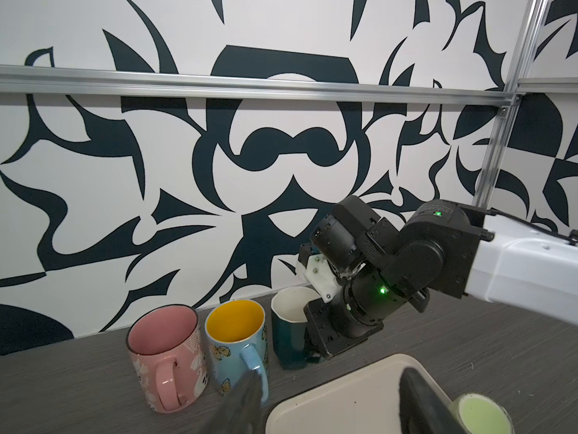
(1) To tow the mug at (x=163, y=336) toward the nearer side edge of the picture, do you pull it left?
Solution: Yes
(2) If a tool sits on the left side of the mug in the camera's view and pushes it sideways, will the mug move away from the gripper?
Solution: No
